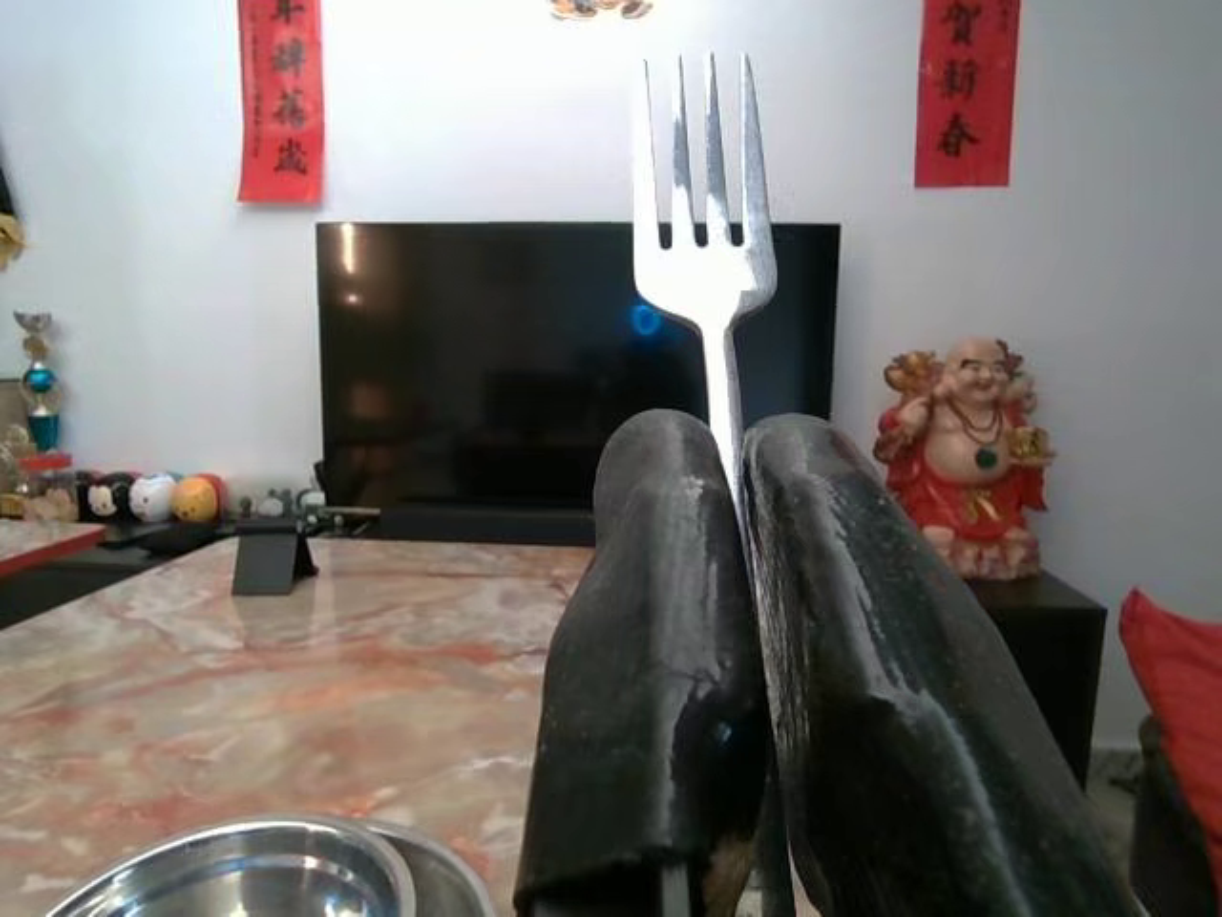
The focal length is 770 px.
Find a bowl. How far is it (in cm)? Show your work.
Pixel: (231, 875)
Endpoints: (111, 867), (409, 867)
Span in the image = 409 - 111 = 298 px
Real span ≈ 11.8 cm
Distance from the camera = focal length * real span / span in the image = 770 * 11.8 / 298 = 30.5 cm
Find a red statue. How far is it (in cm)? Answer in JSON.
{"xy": [969, 455], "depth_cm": 137.9}
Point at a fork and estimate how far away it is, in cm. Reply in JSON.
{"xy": [705, 279], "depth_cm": 12.1}
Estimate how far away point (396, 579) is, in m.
0.84
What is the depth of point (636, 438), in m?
0.09
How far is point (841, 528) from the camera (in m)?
0.07
